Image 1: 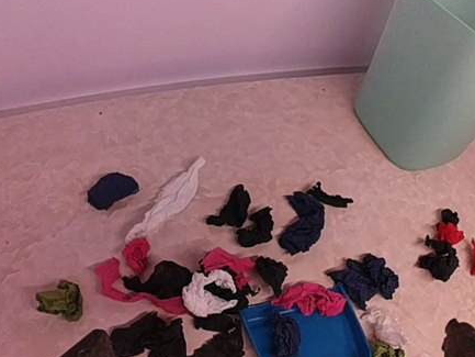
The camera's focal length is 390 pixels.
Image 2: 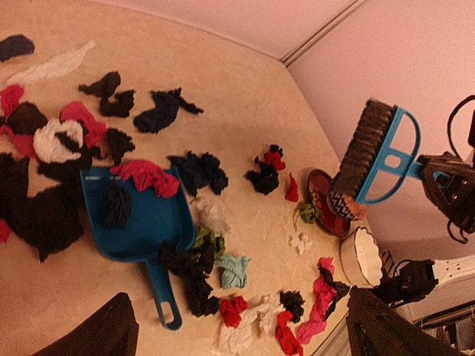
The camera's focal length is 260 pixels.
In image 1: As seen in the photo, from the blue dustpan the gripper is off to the left.
